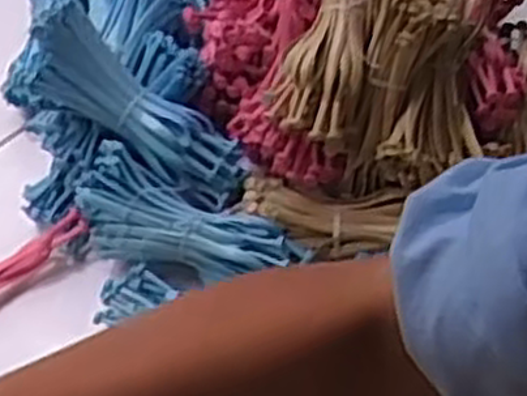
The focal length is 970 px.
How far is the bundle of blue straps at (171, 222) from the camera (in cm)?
84.1
